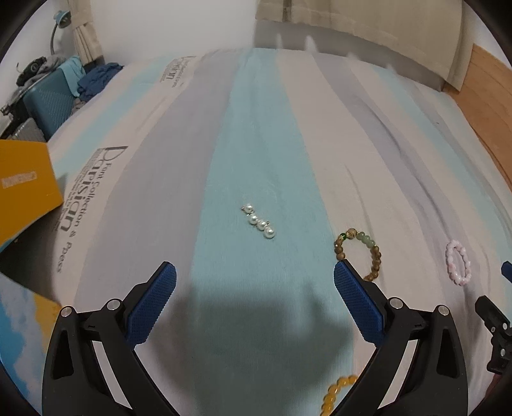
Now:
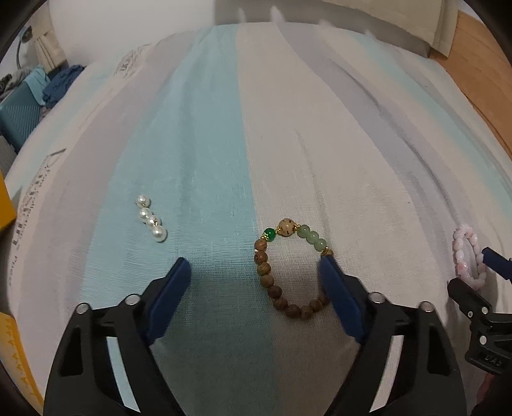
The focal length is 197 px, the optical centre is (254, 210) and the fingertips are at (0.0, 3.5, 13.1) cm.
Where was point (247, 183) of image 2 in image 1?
[319, 198]
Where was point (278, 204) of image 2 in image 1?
[341, 216]
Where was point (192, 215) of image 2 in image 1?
[289, 220]
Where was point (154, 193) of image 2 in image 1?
[255, 200]
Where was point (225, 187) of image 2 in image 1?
[304, 200]
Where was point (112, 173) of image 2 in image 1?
[206, 180]
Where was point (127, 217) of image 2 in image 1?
[233, 218]
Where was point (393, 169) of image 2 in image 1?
[407, 199]
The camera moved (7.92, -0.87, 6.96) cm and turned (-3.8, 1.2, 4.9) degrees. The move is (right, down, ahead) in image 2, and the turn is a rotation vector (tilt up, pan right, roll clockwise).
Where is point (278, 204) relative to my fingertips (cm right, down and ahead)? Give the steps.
In image 1: (341, 216)
Lens distortion: too large to triangulate
Depth ~ 14.1 cm
Right of the camera = (x - centre x) * depth / focal length = (278 - 254) * 14.1 / 197 = 1.7 cm
Down from the camera = (y - centre y) * depth / focal length = (204 - 210) * 14.1 / 197 = -0.4 cm
From the fingertips = (right, down, depth) - fingertips = (1.7, -0.4, 14.1) - (0.0, 3.5, 13.1) = (1.7, -3.9, 1.0) cm
Between the fingers? no
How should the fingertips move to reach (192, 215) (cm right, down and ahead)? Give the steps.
In image 1: (289, 220)
Lens distortion: small
Without the rotation = (289, 220) rotated by (3.8, -1.2, -4.9) degrees = (285, 204)
Shift in x = 285 - 192 = 93 px
Pixels from centre = 285 - 254 = 31 px
Depth = (focal length * move right - pixels from centre * move ahead) / shift = (197 * 7.92 - 31 * 6.96) / 93 = (1560.24 - 215.76) / 93 = 1344.48 / 93 = 14.5 cm
Right of the camera ~ -4.7 cm
Down from the camera ~ 0.4 cm
From the fingertips = (right, down, depth) - fingertips = (-4.7, 0.4, 14.5) - (0.0, 3.5, 13.1) = (-4.7, -3.1, 1.4) cm
Between the fingers? no
